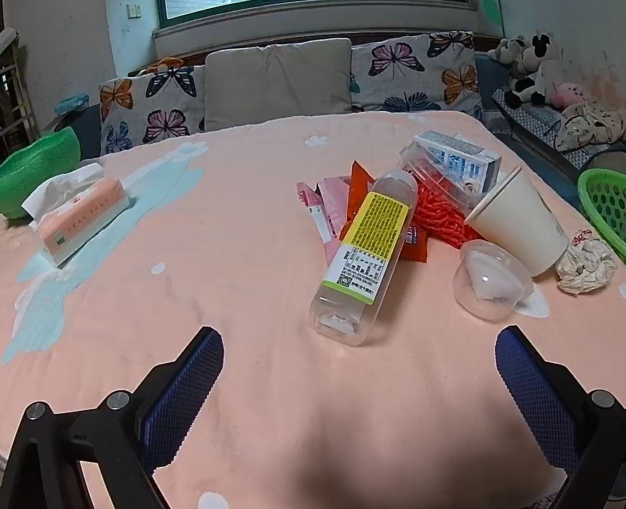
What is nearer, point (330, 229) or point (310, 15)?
point (330, 229)

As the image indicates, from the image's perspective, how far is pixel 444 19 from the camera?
64.07 inches

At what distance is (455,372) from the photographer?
0.711 ft

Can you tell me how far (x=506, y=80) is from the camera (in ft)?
4.023

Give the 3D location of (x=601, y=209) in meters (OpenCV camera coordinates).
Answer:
(0.480, -0.069, 0.408)

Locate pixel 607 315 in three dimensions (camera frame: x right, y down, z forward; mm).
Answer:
(265, 62, 218)

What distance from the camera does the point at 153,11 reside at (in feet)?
5.150

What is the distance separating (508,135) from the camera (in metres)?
1.276

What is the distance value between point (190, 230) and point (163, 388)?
0.347 m

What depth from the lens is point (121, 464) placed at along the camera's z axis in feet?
0.166

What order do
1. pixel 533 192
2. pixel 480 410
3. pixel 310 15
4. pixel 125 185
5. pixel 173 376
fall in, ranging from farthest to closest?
pixel 310 15
pixel 125 185
pixel 533 192
pixel 480 410
pixel 173 376

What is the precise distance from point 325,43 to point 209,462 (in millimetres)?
1333

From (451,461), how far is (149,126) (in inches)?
55.82

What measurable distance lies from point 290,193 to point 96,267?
279 mm

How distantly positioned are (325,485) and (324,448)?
1.00 inches

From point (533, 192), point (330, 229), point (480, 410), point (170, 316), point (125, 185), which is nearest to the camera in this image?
point (480, 410)

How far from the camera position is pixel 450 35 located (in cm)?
109.7

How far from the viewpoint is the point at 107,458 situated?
0.051 m

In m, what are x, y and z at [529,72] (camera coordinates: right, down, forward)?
(0.923, -0.793, 1.082)

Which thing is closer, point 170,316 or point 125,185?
point 170,316

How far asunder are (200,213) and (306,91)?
93.7cm

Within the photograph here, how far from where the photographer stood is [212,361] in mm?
107
